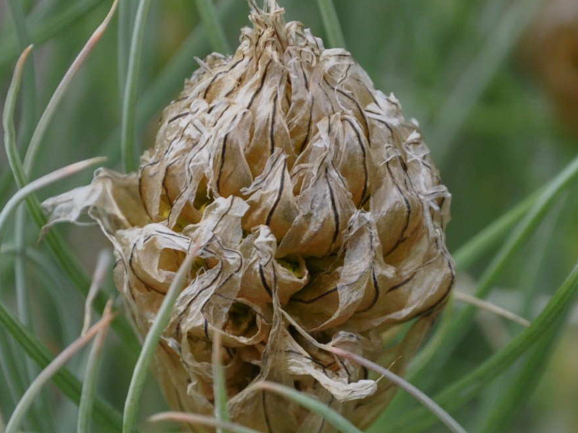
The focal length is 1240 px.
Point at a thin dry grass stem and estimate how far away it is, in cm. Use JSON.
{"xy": [491, 307], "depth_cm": 16.6}
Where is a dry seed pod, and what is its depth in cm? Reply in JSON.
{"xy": [278, 233], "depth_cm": 14.3}
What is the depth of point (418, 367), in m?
0.182
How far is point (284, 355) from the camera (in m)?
0.143
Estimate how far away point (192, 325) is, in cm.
14.0
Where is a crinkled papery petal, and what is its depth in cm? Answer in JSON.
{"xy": [346, 281], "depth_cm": 14.3}
